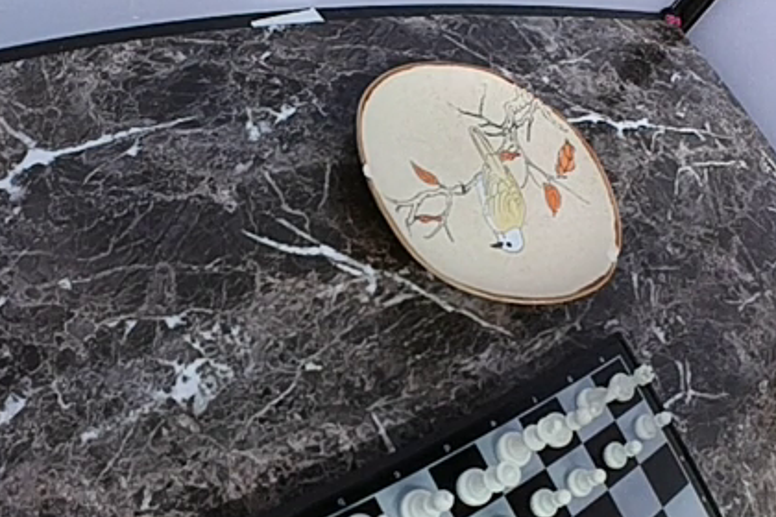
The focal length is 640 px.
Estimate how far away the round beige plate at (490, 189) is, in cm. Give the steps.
Physical size ~ 19.9 cm
Opposite edges: (380, 78), (593, 291)
Size in pixels = sqrt((593 - 380)**2 + (291 - 78)**2) = 301 px
Depth = focal length * physical size / size in pixels = 640 * 19.9 / 301 = 42.3 cm
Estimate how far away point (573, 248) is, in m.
0.418
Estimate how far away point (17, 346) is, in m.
0.277
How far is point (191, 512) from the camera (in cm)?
27.0
